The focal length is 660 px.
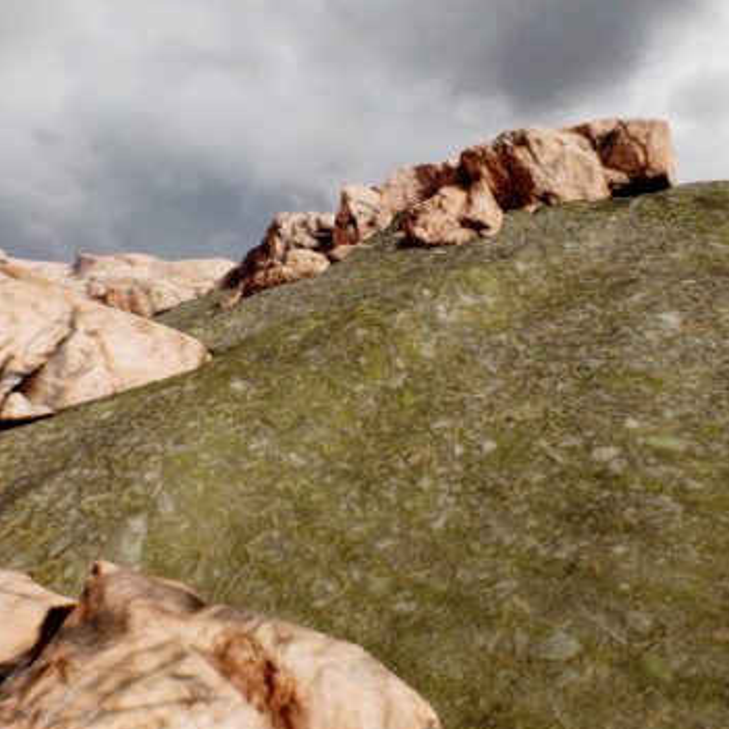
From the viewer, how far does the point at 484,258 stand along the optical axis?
6653 centimetres

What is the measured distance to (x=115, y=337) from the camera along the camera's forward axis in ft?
145

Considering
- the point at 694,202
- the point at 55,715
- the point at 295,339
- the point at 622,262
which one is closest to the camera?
the point at 55,715

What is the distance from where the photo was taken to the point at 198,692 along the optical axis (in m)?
17.2

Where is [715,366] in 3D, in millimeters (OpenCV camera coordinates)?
(20069, 41, 37036)

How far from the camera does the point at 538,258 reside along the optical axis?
61.1 metres

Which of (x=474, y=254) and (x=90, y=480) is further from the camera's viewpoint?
(x=474, y=254)

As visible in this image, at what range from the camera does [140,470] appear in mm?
30083

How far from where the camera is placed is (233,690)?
17.7 m

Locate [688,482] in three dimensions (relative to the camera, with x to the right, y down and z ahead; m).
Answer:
(12.88, 4.62, 26.16)

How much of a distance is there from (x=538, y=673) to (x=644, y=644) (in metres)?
2.95

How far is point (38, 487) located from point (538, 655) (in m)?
22.1

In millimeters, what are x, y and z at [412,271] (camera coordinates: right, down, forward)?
(5373, -10403, 71895)

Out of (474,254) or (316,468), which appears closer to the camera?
(316,468)

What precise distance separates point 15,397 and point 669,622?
35.1 m

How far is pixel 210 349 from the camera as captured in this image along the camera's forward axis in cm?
6361

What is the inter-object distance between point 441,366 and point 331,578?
63.4 feet

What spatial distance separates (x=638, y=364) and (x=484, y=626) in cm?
2285

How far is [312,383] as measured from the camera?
38845 mm

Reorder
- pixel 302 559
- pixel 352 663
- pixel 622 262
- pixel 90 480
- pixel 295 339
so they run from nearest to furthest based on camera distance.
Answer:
pixel 352 663
pixel 302 559
pixel 90 480
pixel 295 339
pixel 622 262

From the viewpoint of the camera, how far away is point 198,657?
728 inches

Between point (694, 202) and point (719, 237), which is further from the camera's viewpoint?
point (694, 202)

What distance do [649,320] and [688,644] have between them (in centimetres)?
2990
